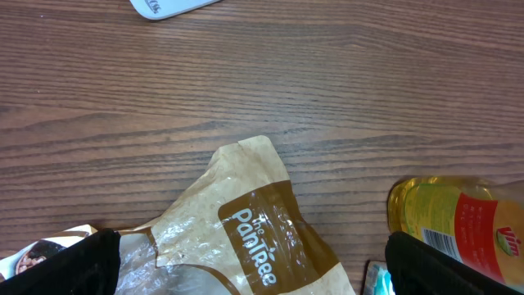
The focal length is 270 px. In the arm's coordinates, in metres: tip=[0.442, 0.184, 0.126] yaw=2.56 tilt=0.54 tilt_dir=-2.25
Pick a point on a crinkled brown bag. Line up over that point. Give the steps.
Crinkled brown bag: pixel (262, 221)
Where the gripper would land: (252, 211)
Offset right in the image ≈ 0.007 m
Offset up in the image ≈ -0.006 m
Image right, in the arm's axes = (cos(yaw), sin(yaw)) = (cos(2.56), sin(2.56)) = (-0.836, 0.549)
Image up, in the arm's axes = (-sin(yaw), cos(yaw)) = (-0.549, -0.836)
Move = offset right × image right + offset up × image up = 0.007 × (-0.836, 0.549) + (-0.006) × (-0.549, -0.836) = (-0.003, 0.009) m
New position = tip + move = (0.442, 0.184) + (-0.003, 0.009) = (0.439, 0.193) m
Distance to move = √((-0.003)² + 0.009²) = 0.009 m
Lined up to begin with (within 0.02 m)? 0.009 < 0.02, so yes
